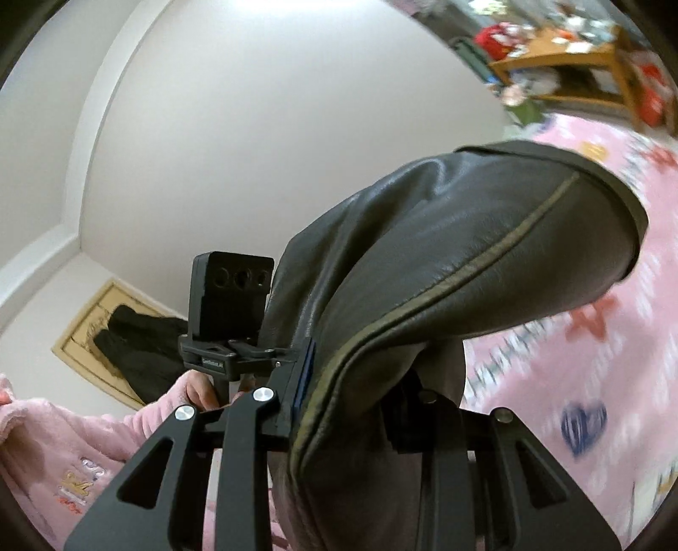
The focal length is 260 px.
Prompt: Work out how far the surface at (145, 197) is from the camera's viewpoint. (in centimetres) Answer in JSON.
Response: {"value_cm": 133.1}

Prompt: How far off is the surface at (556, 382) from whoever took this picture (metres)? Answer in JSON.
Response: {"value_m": 0.396}

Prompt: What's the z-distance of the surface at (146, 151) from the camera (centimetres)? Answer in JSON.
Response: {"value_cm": 117.7}

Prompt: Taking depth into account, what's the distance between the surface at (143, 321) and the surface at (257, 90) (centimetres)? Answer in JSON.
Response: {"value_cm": 162.8}

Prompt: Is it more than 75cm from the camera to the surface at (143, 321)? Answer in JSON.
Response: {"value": true}

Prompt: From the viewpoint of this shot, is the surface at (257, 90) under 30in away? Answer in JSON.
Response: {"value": false}

